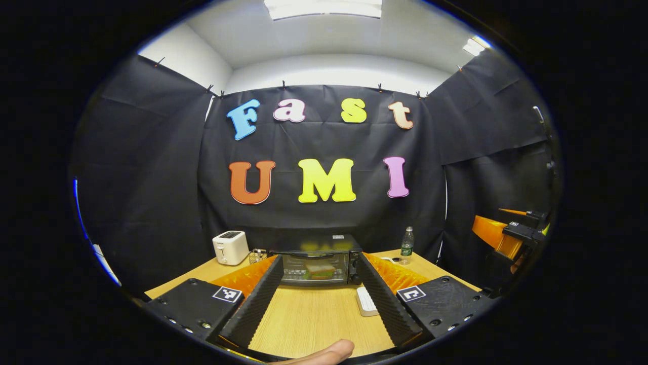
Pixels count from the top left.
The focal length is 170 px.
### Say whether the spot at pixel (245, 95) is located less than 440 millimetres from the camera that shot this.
No

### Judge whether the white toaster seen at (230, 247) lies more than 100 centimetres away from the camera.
No

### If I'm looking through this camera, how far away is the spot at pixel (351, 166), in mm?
The depth is 952 millimetres.

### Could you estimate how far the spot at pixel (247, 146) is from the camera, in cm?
Somewhere near 92.4 centimetres.

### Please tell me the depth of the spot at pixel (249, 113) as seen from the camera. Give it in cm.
93.6 centimetres, roughly.

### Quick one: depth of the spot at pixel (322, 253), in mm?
Somewhere near 459 millimetres.

